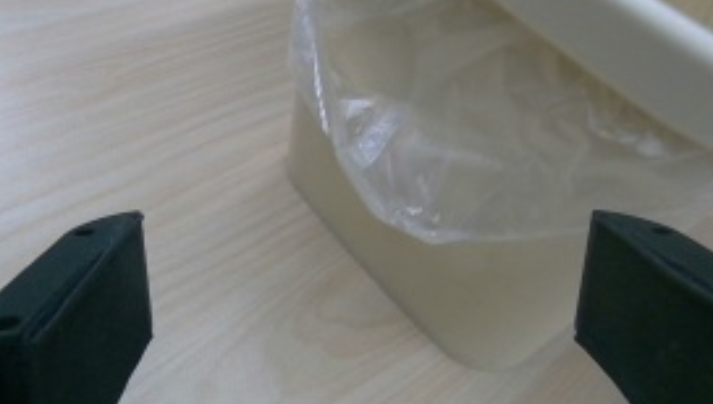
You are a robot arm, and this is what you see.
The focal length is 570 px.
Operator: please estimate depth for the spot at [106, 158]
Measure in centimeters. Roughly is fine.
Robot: ~25 centimeters
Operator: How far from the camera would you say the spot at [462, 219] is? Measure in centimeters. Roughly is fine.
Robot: ~16 centimeters
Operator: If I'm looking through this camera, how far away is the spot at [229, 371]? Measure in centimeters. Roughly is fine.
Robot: ~20 centimeters
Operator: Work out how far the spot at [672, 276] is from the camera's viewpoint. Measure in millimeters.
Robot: ~77 millimeters
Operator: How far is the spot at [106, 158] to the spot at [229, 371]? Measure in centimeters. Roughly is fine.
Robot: ~11 centimeters
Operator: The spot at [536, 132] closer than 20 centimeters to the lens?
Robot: yes
